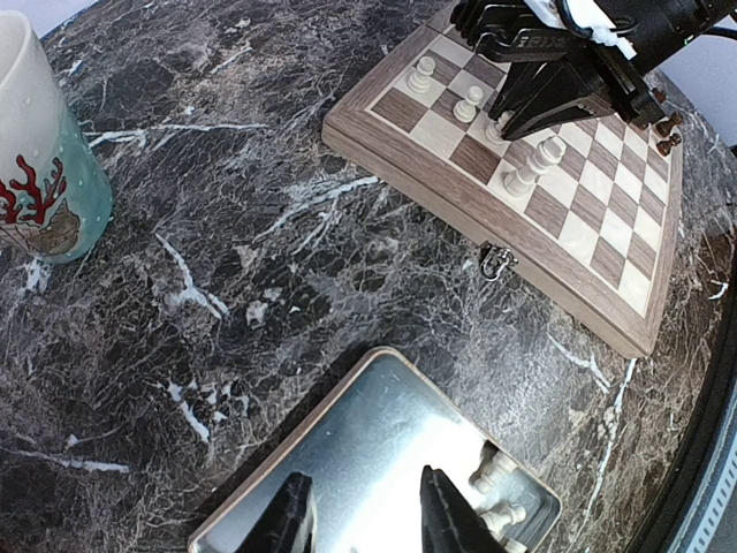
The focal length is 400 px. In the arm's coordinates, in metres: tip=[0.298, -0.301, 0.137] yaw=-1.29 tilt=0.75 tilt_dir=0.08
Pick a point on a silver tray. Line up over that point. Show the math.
Silver tray: at (369, 449)
Spot straight below the gripper: (326, 443)
Offset right in the picture ≈ 0.024 m
Offset up in the picture ≈ -0.005 m
Picture right, in the arm's axes = (cos(yaw), sin(yaw)) = (cos(-1.29), sin(-1.29)) = (0.277, -0.961)
Picture up, in the arm's axes = (-sin(yaw), cos(yaw)) = (0.961, 0.277)
Move = offset right × picture right + offset up × picture up = 0.024 × (0.277, -0.961) + (-0.005) × (0.961, 0.277) = (0.002, -0.024) m
Target = tip + move = (0.298, -0.301) + (0.002, -0.024) = (0.300, -0.325) m
Length of the move = √(0.002² + (-0.024)²) = 0.024 m
Lined up to begin with (within 0.02 m)? 0.024 ≥ 0.02, so no
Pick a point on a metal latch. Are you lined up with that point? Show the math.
Metal latch: at (496, 262)
Spot straight below the gripper: (326, 443)
Offset right in the picture ≈ 0.112 m
Offset up in the picture ≈ 0.110 m
Picture right, in the arm's axes = (cos(yaw), sin(yaw)) = (cos(-1.29), sin(-1.29)) = (0.277, -0.961)
Picture up, in the arm's axes = (-sin(yaw), cos(yaw)) = (0.961, 0.277)
Move = offset right × picture right + offset up × picture up = 0.112 × (0.277, -0.961) + 0.110 × (0.961, 0.277) = (0.137, -0.077) m
Target = tip + move = (0.298, -0.301) + (0.137, -0.077) = (0.435, -0.378) m
Length of the move = √(0.137² + (-0.077)²) = 0.157 m
Lined up (within 0.02 m)? 0.157 ≥ 0.02, so no
